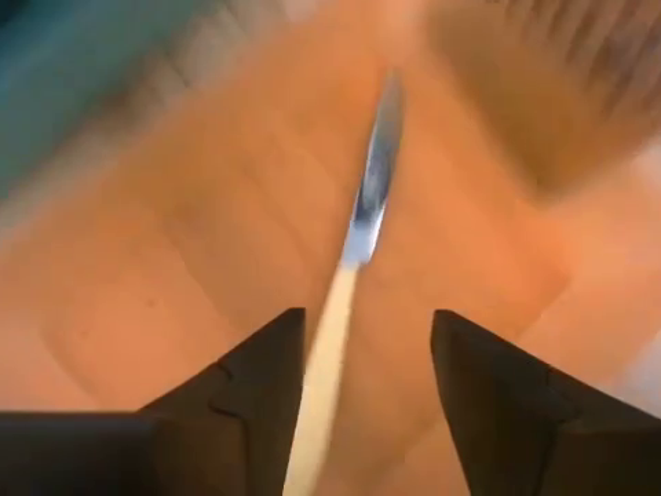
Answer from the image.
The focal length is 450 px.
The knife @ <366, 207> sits 0.130 m from the gripper's fingertips.
